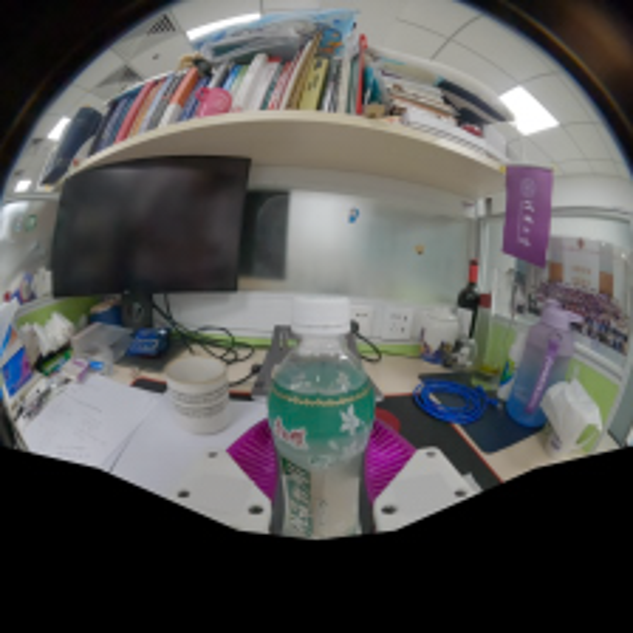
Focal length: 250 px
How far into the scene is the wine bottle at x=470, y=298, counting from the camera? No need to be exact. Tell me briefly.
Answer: The camera is 22 inches from the wine bottle at x=470, y=298.
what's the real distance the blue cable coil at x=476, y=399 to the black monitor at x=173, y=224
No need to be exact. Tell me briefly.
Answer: About 29 inches apart.
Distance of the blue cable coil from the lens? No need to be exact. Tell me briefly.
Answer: It's 16 inches away.
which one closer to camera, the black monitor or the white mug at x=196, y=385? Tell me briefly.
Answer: The white mug is nearer.
